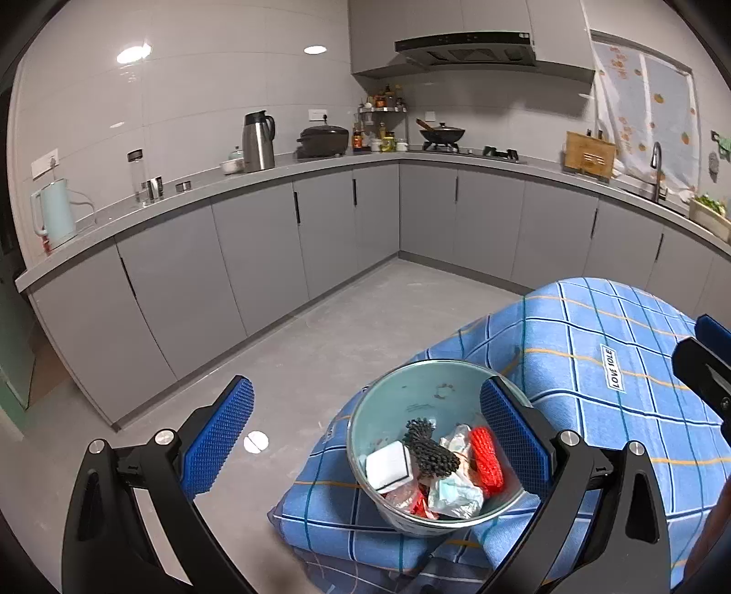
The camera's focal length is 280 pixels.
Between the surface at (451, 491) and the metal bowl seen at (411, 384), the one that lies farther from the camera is the metal bowl seen at (411, 384).
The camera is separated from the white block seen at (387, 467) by 12.3 inches.
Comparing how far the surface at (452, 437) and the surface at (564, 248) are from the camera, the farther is the surface at (564, 248).
